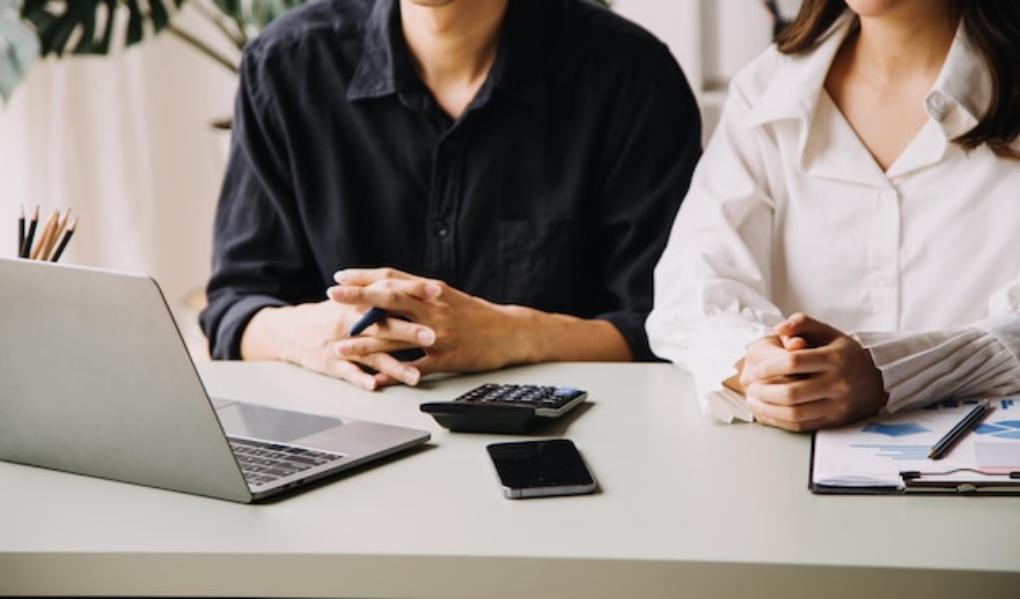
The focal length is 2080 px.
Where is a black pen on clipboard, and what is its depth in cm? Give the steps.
Pixel: (960, 430)
Edge pixels: (929, 458), (989, 402)
Apparent size = sqrt((989 - 929)**2 + (458 - 402)**2) = 82 px
Physical size ~ 8.1 cm
Depth = focal length * physical size / apparent size = 2080 * 8.1 / 82 = 205.5 cm
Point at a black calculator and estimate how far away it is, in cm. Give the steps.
Pixel: (505, 407)
Edge pixels: (422, 410), (587, 396)
Apparent size = sqrt((587 - 422)**2 + (410 - 396)**2) = 166 px
Physical size ~ 17.2 cm
Depth = focal length * physical size / apparent size = 2080 * 17.2 / 166 = 215.5 cm
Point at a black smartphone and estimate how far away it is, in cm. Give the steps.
Pixel: (540, 469)
Edge pixels: (492, 461), (593, 477)
Apparent size = sqrt((593 - 492)**2 + (477 - 461)**2) = 102 px
Physical size ~ 9.9 cm
Depth = focal length * physical size / apparent size = 2080 * 9.9 / 102 = 201.9 cm
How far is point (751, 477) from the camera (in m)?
1.996
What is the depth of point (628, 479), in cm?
200.4
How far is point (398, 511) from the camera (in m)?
1.934
